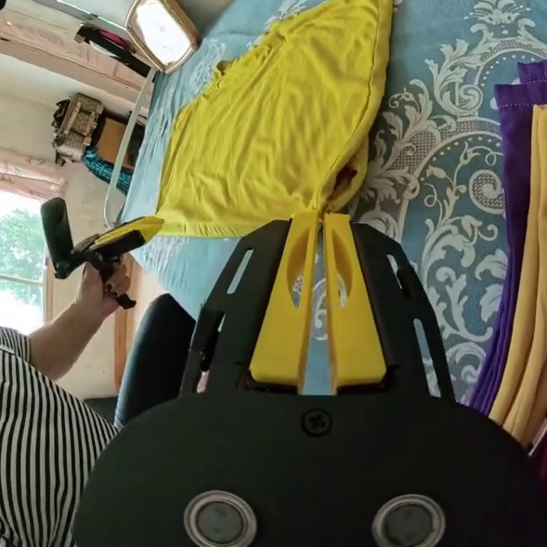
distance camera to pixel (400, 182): 8.9 in
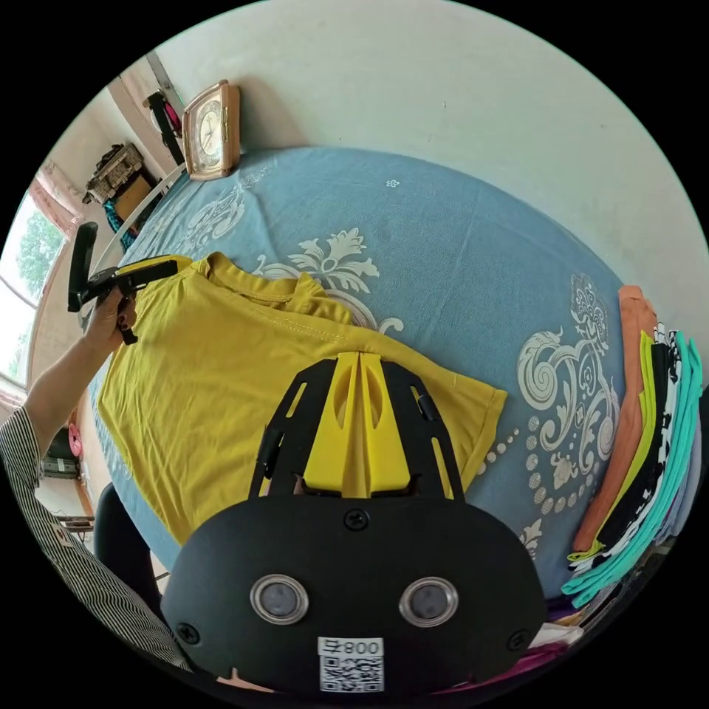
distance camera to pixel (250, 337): 10.0 in
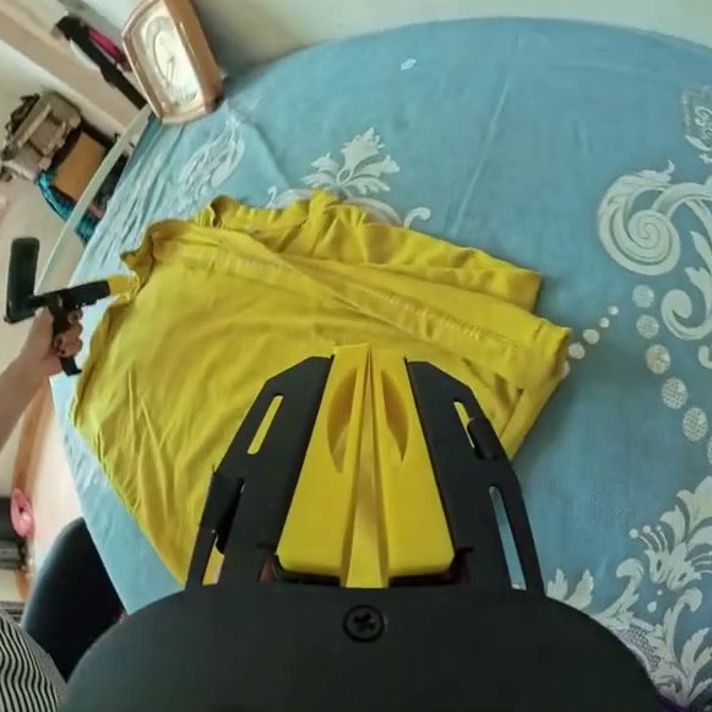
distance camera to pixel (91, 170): 70.7 in
